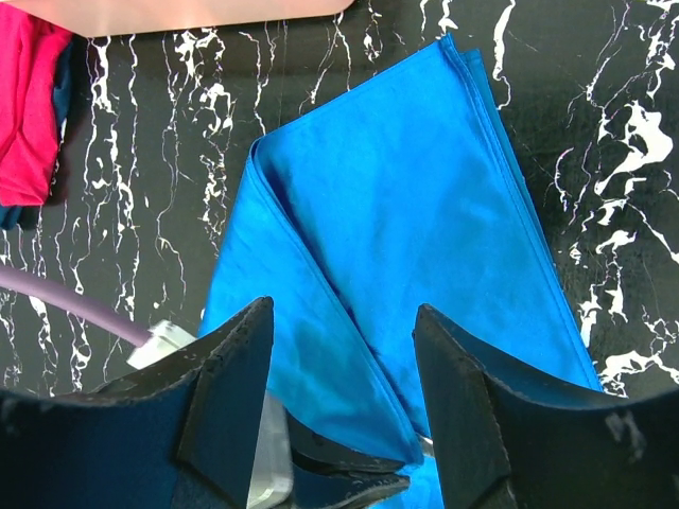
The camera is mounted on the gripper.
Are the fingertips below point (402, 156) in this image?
yes
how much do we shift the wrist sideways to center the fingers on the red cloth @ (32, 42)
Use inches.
left: 11.0
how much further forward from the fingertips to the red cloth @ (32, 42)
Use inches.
12.2
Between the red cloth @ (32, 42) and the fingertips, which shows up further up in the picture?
the red cloth @ (32, 42)
